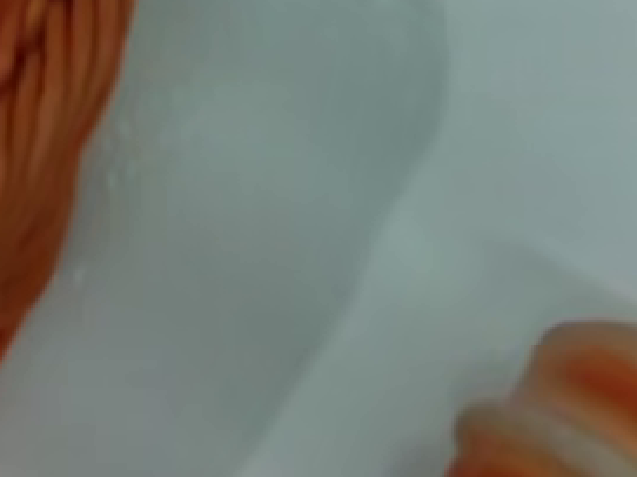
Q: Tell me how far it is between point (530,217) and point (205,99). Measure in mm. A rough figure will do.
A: 64
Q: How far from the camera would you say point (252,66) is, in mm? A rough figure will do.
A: 270
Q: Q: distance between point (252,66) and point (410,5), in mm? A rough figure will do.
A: 32
